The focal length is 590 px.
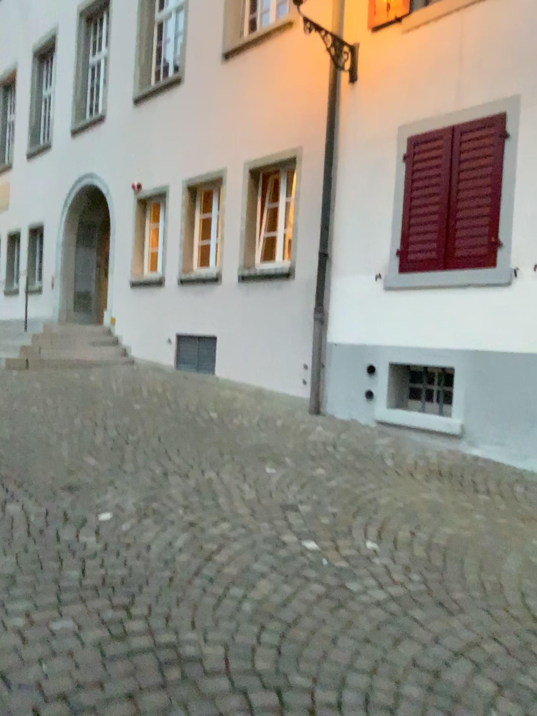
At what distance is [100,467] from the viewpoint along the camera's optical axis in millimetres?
4637

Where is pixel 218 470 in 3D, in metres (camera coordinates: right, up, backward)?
(-0.39, -0.96, -4.74)

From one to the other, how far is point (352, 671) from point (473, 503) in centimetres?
240

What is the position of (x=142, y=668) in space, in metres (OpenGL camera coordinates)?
(-0.45, -1.14, -2.12)

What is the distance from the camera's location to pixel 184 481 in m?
4.43

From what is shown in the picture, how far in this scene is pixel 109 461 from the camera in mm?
4812

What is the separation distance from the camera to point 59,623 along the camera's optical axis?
2.36m

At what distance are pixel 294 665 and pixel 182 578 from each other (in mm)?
813

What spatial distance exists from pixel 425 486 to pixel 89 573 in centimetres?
278

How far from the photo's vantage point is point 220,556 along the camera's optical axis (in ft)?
10.3

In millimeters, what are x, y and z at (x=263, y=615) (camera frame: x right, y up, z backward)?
(-20, -1151, -2574)

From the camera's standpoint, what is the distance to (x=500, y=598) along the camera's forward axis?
289 cm

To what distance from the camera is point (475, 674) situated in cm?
227

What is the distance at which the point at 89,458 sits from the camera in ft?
15.9

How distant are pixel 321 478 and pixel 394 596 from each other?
1881 millimetres

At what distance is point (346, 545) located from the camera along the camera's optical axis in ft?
11.3
